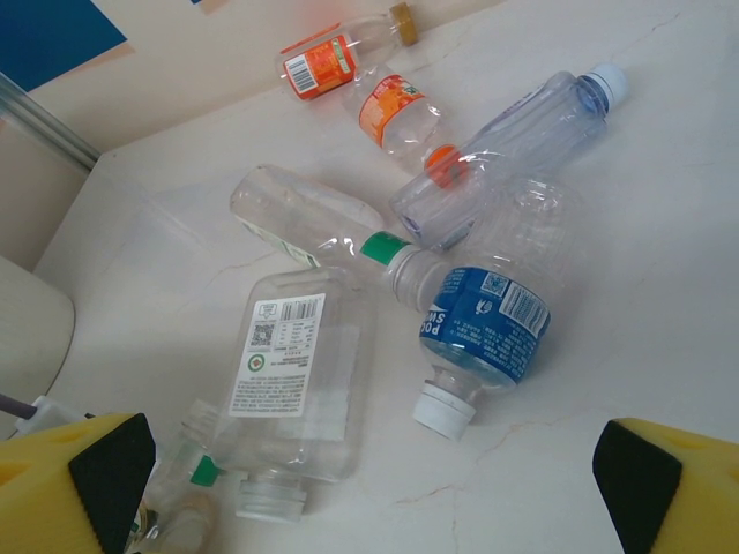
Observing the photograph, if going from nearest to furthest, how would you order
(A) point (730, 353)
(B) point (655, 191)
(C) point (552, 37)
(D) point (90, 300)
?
(A) point (730, 353)
(B) point (655, 191)
(C) point (552, 37)
(D) point (90, 300)

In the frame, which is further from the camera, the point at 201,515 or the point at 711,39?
the point at 711,39

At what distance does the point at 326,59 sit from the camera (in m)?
0.491

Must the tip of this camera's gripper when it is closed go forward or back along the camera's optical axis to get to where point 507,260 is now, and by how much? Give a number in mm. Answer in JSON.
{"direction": "forward", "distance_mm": 156}

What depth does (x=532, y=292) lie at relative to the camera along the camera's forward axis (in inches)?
9.61

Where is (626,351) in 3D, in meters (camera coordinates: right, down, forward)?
(0.146, 0.042, 0.254)

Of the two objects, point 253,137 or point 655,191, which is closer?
point 655,191

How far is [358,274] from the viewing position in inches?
12.83

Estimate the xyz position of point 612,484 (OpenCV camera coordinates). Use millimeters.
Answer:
(49, 41, 89)

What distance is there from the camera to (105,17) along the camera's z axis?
571 millimetres

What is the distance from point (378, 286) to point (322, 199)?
8.6 centimetres

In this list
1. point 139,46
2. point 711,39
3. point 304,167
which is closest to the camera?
point 711,39

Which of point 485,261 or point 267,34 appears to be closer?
point 485,261

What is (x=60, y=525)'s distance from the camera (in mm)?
69

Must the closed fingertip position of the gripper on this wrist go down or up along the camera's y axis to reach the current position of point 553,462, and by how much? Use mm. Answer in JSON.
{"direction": "down", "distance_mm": 66}

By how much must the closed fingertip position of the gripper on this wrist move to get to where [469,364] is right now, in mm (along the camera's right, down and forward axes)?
(52, 12, 144)

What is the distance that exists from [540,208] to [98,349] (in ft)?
1.545

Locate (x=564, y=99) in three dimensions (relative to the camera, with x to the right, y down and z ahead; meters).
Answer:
(0.134, -0.121, 0.307)

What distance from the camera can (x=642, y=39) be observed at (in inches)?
14.27

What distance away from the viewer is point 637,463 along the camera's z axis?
0.081m

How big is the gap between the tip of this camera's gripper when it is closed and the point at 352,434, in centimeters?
21.6

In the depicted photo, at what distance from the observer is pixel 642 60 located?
0.352m

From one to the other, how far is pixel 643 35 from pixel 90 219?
2.344 feet

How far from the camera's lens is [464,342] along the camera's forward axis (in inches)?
9.22

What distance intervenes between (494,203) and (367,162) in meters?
0.188

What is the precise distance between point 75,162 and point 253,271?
0.572 metres

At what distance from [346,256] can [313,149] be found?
21.4 centimetres
